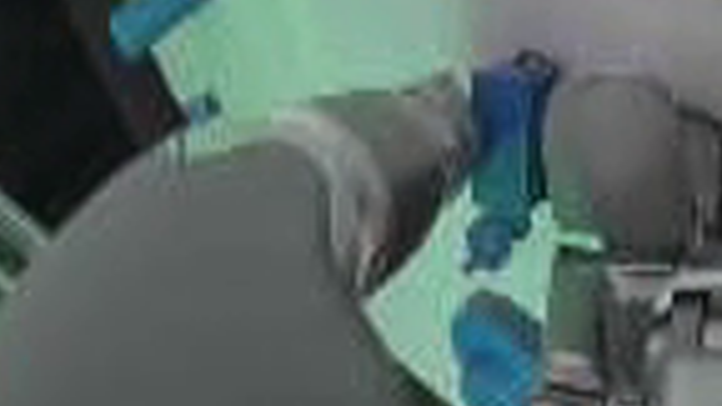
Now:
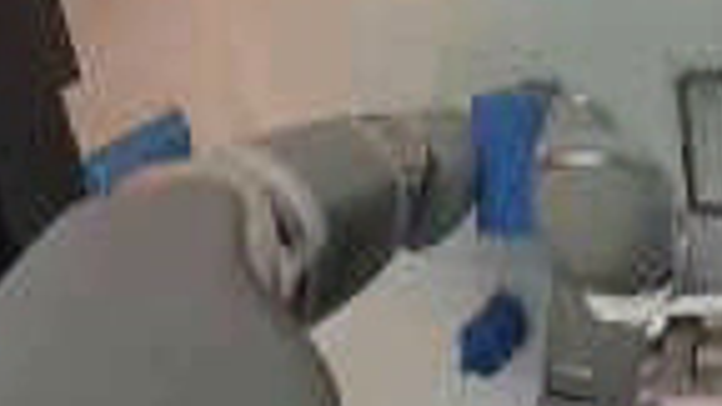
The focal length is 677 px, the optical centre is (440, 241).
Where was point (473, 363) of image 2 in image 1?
[479, 260]
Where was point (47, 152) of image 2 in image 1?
out of view
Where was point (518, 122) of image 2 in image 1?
[512, 115]
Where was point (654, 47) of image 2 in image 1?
[657, 65]
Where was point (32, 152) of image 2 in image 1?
out of view
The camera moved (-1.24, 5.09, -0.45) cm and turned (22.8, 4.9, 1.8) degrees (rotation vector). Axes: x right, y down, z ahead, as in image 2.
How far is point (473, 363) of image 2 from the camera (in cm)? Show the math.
Match in image 1: (479, 260)
Lens distortion: too large to triangulate
Depth ≈ 17.1 cm
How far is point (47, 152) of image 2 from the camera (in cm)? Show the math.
Match in image 1: out of view, so can't triangulate
Depth ≈ 40.3 cm
